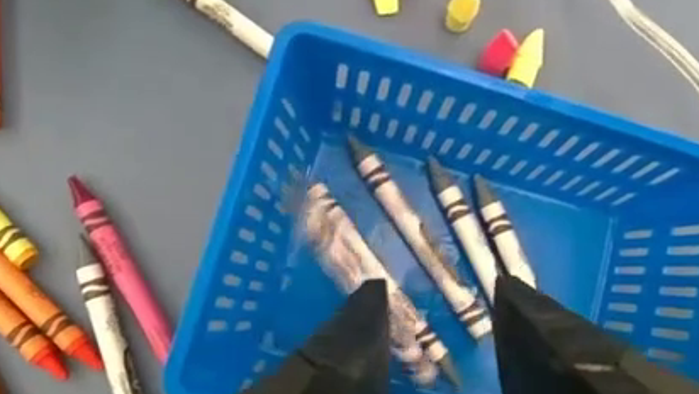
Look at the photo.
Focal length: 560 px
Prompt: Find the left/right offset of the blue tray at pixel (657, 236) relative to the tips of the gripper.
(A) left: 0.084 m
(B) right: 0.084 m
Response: B

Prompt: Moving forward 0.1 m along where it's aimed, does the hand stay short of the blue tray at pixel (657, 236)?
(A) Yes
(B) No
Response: B

